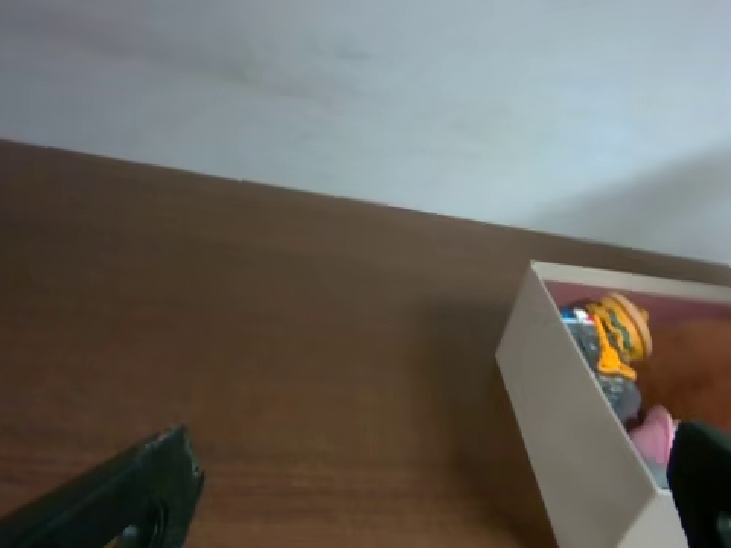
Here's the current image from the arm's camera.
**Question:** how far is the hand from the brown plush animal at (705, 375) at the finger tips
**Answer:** Estimated at 30.2 cm.

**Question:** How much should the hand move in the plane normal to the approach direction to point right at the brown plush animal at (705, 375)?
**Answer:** The gripper should go 18.2 cm to the right and 13.6 cm down.

